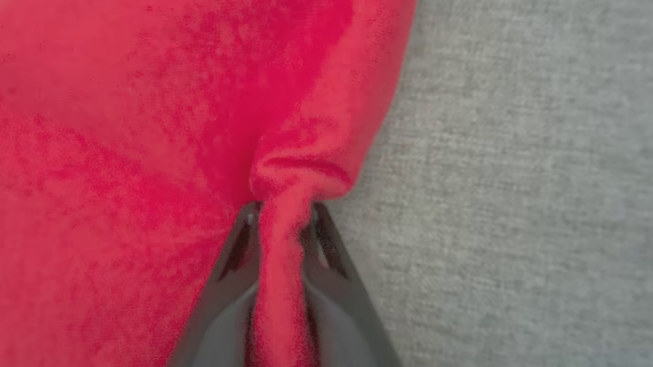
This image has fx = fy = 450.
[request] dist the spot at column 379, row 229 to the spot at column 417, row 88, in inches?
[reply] 1.4 inches
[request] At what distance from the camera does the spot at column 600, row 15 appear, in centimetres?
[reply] 11.4 centimetres
